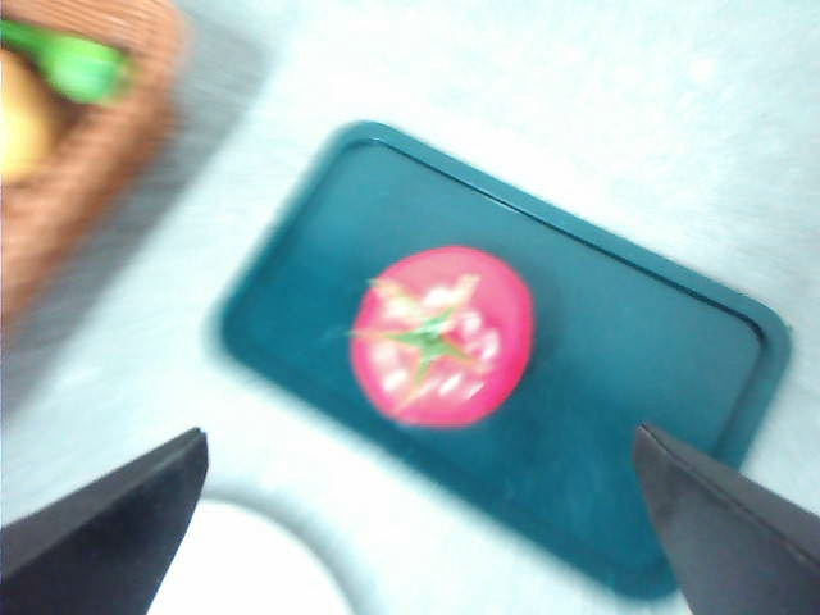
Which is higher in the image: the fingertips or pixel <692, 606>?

The fingertips.

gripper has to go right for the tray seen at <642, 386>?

Yes.

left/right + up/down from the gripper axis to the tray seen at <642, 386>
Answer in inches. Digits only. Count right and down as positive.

[4.3, 2.7]

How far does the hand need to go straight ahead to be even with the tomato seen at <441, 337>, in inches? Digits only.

4.3

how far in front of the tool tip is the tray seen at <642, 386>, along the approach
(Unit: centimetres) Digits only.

14.7

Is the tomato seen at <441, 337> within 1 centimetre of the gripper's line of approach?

No.

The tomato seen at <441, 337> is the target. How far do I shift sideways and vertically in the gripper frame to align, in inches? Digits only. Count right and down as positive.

[0.3, 1.0]

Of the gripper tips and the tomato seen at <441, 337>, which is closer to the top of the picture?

The tomato seen at <441, 337>.

